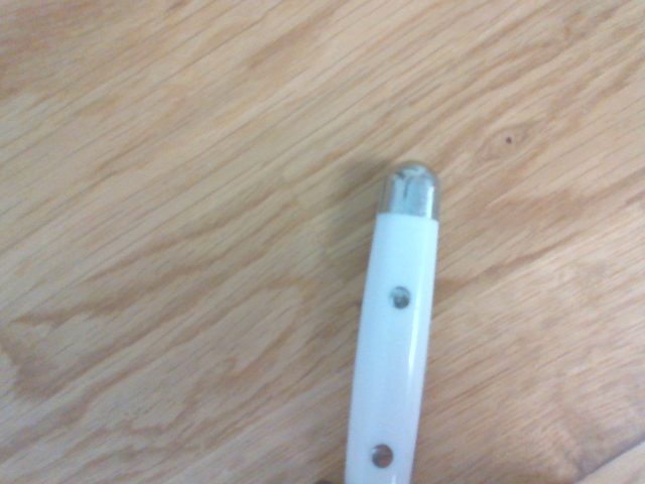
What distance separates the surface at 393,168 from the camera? About 144 millimeters from the camera.
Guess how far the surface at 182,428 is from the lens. That's 144 millimeters.
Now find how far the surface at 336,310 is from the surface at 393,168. ~37 millimeters
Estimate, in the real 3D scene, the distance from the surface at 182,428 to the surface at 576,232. Straight line: 105 millimeters.
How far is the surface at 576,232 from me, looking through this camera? Somewhere near 150 millimeters.
